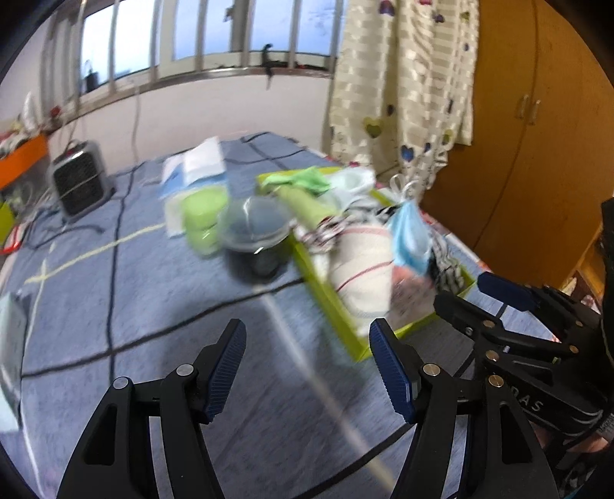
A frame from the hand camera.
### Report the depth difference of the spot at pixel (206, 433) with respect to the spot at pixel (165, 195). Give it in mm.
About -106 millimeters.

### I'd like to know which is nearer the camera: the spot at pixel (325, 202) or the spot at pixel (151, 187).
The spot at pixel (325, 202).

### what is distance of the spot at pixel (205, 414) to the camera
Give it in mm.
About 58 millimeters.

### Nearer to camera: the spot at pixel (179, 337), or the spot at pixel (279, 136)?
The spot at pixel (179, 337).

